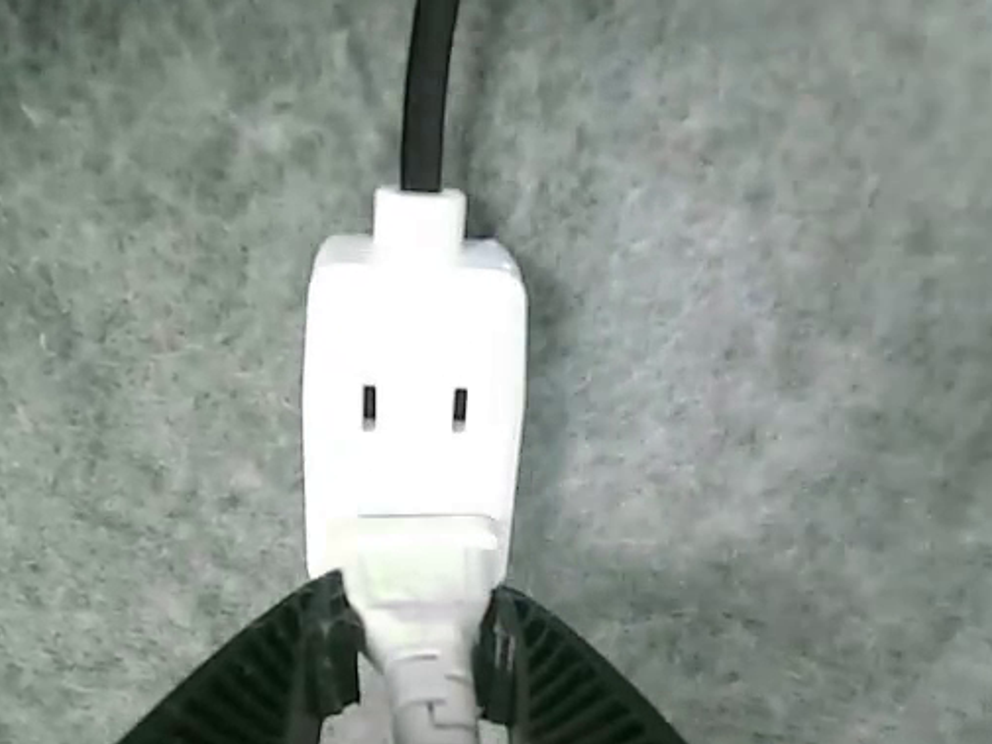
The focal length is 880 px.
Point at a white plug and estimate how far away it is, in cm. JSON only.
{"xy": [415, 344], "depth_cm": 11.0}
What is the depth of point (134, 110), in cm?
12.1
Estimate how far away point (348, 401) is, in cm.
11.4
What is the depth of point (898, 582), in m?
0.147
